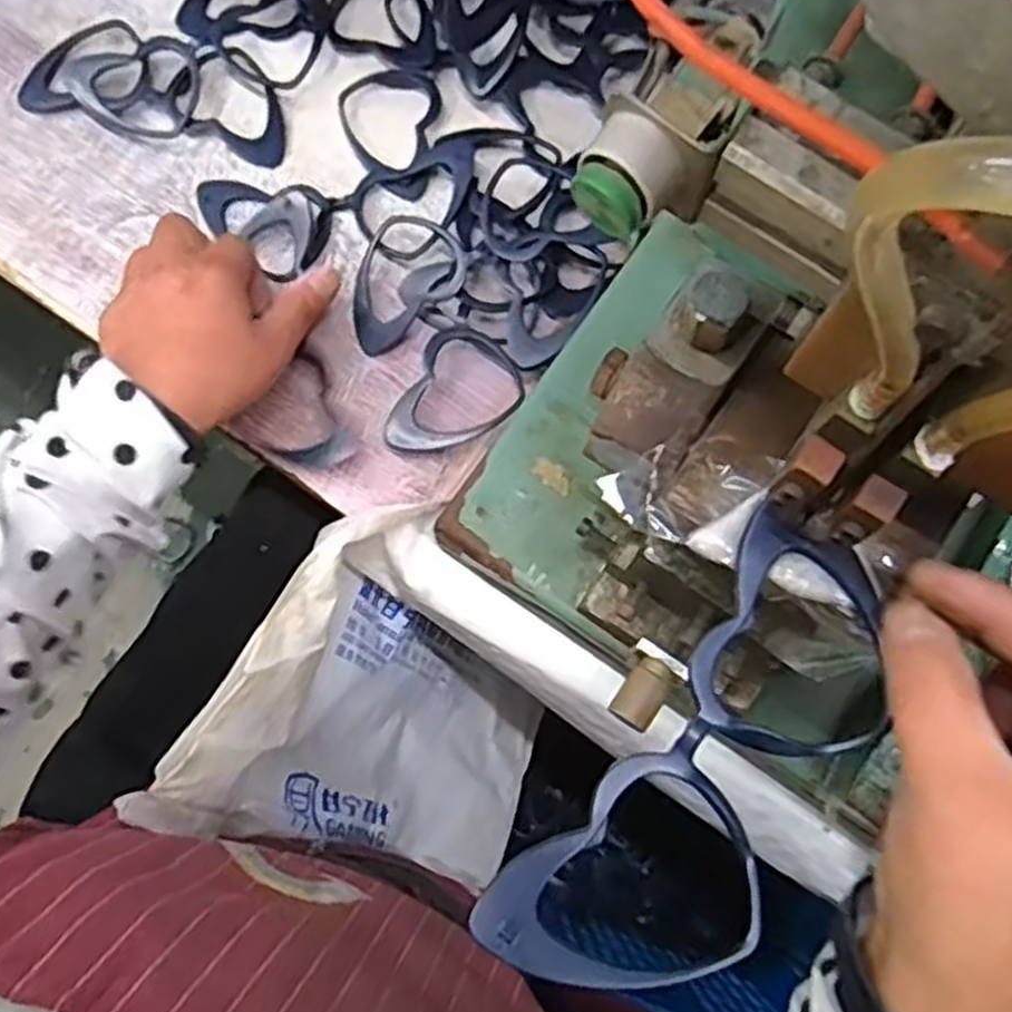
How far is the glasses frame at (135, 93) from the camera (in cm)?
49.6
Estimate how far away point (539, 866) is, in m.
0.236
